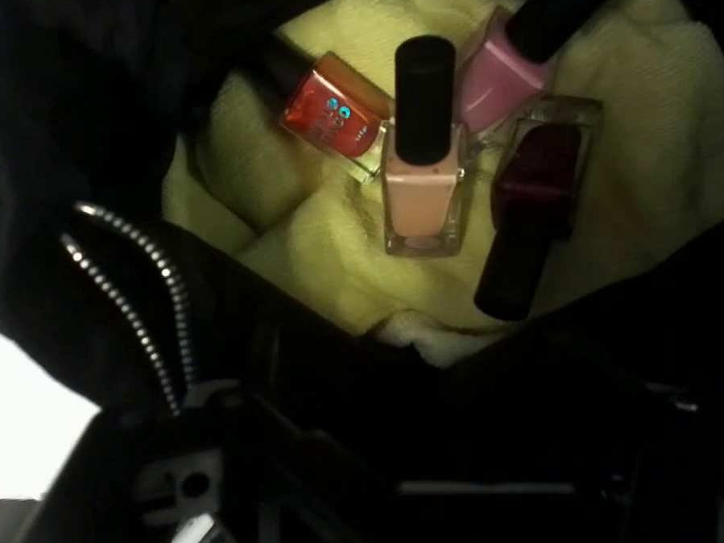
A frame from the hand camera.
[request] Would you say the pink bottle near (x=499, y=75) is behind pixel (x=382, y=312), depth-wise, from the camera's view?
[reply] no
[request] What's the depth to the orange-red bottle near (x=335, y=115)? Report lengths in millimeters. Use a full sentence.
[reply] The orange-red bottle near (x=335, y=115) has a depth from the camera of 216 mm.
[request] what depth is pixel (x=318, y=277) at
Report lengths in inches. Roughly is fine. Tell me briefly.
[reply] The distance from the camera to pixel (x=318, y=277) is 9 in.
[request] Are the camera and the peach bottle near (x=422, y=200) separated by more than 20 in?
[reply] no
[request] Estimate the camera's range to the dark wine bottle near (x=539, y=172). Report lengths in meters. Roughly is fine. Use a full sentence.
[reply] Along the camera's viewing axis, the dark wine bottle near (x=539, y=172) is 0.20 m out.
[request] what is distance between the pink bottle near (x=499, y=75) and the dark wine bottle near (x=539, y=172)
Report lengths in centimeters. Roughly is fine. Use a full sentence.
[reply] The dark wine bottle near (x=539, y=172) lies at a distance from the pink bottle near (x=499, y=75) of about 3 cm.
